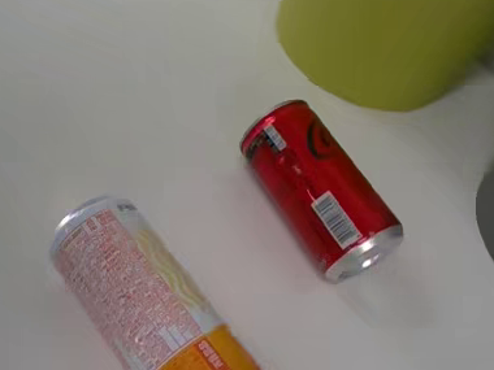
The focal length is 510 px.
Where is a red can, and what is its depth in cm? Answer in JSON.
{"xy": [341, 221], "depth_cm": 27.9}
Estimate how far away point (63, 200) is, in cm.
30.8
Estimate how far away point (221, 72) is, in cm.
39.0
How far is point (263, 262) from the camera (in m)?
0.312
